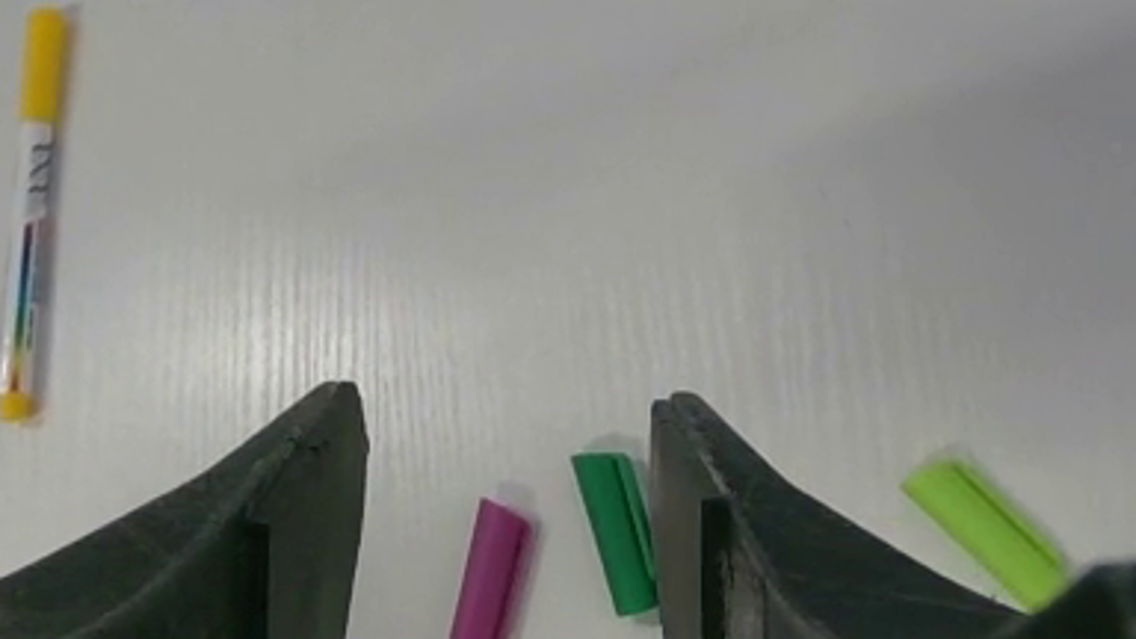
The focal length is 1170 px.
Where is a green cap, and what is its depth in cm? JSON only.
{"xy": [604, 474], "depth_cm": 29.0}
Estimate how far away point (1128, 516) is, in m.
0.256
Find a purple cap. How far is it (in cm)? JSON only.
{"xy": [501, 539], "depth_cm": 29.5}
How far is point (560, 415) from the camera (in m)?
0.306
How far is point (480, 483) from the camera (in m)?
0.309
